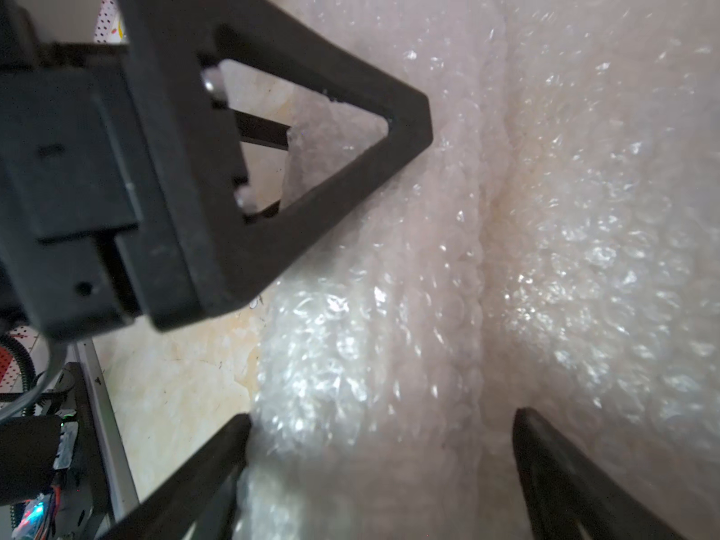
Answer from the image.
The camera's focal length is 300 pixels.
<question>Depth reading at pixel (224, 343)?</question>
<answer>216 mm.</answer>
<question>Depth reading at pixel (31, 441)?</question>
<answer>279 mm.</answer>
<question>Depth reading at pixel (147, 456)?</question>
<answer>237 mm.</answer>
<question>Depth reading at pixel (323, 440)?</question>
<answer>89 mm.</answer>
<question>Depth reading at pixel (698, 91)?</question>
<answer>92 mm.</answer>
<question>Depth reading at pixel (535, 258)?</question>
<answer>111 mm.</answer>
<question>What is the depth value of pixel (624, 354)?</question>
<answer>89 mm.</answer>
